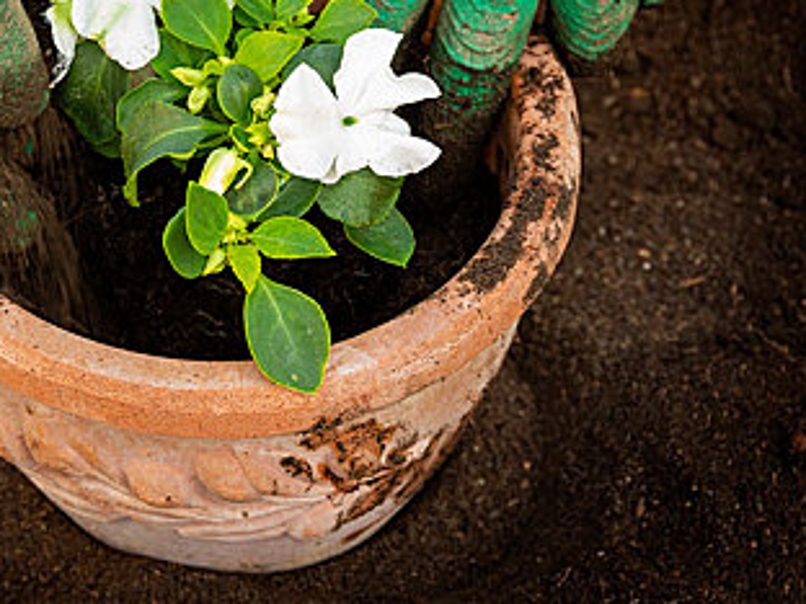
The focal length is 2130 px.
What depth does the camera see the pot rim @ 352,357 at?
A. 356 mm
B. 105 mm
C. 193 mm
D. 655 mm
D
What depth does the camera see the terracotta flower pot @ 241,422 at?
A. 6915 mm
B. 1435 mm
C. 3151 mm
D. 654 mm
D
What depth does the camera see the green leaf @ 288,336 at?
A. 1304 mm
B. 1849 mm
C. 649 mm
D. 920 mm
C
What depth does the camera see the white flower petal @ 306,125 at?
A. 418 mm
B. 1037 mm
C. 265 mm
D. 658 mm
D
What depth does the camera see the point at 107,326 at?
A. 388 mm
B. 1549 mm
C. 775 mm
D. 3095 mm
C
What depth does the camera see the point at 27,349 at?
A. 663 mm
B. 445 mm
A
